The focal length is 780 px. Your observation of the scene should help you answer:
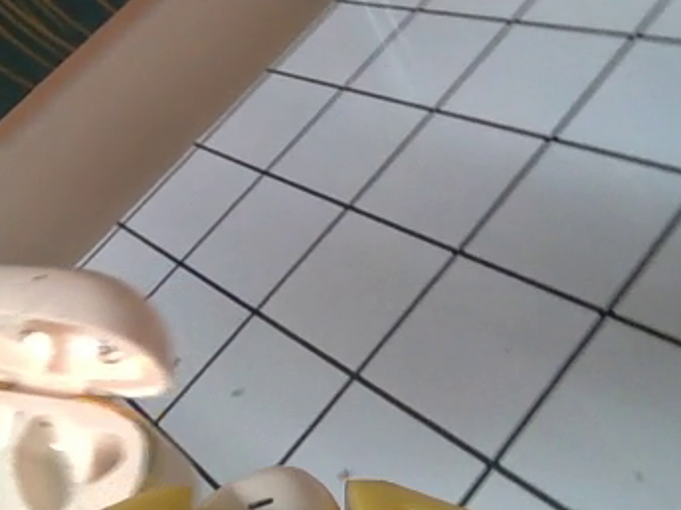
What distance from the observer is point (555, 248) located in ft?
1.521

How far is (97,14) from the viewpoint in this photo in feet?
2.231

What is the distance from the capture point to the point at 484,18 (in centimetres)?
63.5

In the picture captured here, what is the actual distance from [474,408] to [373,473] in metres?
0.063

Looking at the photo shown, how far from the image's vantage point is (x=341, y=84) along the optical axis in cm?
66.2

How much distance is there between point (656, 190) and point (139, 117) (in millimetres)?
472

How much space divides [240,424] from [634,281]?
237 millimetres

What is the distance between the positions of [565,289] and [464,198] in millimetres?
103

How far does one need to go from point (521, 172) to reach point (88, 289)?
42.9 centimetres

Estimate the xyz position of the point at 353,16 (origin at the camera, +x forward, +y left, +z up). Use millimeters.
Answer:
(720, -11, 220)

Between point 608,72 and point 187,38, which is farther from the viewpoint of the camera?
point 187,38

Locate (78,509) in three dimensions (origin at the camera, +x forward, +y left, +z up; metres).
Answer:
(0.111, 0.038, -0.037)

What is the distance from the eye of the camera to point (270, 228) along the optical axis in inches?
22.90

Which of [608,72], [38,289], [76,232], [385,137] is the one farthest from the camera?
[76,232]

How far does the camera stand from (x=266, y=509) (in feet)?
0.279

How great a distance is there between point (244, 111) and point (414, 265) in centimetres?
27.7

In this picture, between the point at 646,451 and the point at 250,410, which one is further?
the point at 250,410

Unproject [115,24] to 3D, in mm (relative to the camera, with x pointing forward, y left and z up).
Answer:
(693, 205, 211)

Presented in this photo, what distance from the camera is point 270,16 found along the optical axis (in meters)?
0.801

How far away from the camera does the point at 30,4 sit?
63.7 cm

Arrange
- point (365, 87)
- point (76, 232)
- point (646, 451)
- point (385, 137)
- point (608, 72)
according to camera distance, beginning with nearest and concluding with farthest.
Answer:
point (646, 451) → point (608, 72) → point (385, 137) → point (365, 87) → point (76, 232)

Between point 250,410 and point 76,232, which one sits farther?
point 76,232

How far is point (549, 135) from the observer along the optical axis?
52.1 cm
